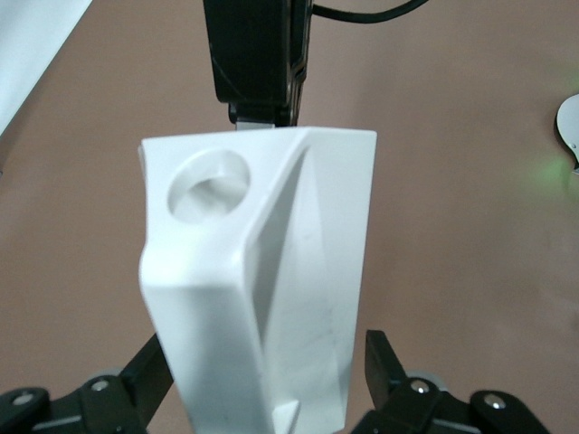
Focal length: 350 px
Seen from the camera, the point at (422,83) lies at a depth of 68.0 cm.
As far as I can tell, the point at (428,287) is 58.5 cm from the camera.
Comparing how far the point at (298,277) and the point at (22,217) are from the camera, the nearer is the point at (298,277).
The image puts the point at (232,255) at a depth of 9.5 cm.
In the real scene, the point at (232,255) and the point at (422,83) are separated by 70.2 cm, point to point.
The camera is separated from the point at (526,241) by 61.6 cm.
